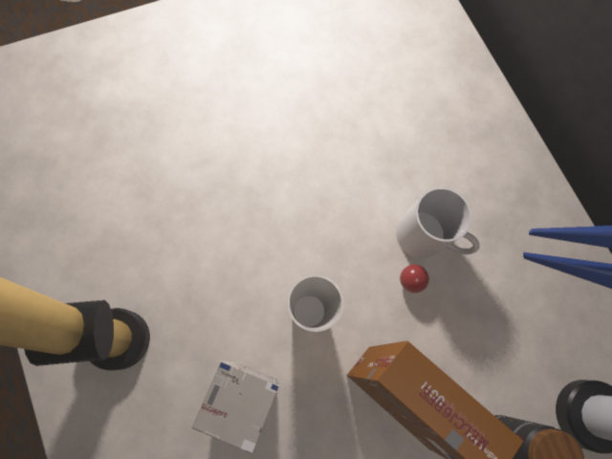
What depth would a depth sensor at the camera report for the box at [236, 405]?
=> 0.489 m
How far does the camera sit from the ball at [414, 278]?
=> 0.708 m
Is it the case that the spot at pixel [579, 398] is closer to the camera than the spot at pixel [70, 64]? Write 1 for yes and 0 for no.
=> 1
